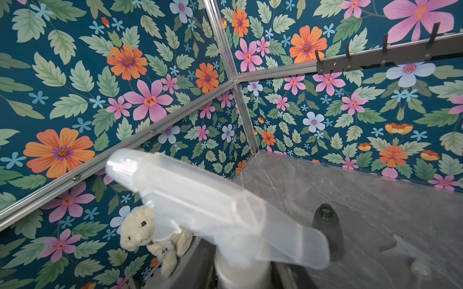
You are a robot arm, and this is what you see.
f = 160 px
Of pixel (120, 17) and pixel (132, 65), pixel (120, 17) is higher.
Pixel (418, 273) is 0 cm above the table.
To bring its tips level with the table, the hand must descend 43 cm.
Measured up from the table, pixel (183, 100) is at 39 cm.
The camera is 52 cm above the table.
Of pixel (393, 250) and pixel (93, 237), pixel (93, 237) is higher.
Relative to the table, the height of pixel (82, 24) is 65 cm.
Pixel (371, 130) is 15 cm above the table.
